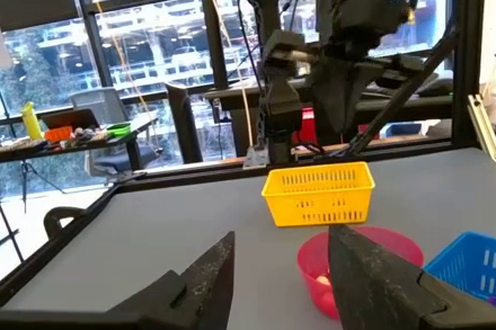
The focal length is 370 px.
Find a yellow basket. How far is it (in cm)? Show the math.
Location: (318, 195)
Edge pixels: (265, 198), (372, 191)
Apparent size = sqrt((372 - 265)**2 + (198 - 191)**2) = 107 px
True size ~ 14.5 cm
Depth = focal length * true size / apparent size = 370 * 14.5 / 107 = 50.1 cm
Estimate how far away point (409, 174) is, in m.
0.664
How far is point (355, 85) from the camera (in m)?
0.417
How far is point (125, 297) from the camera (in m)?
0.434
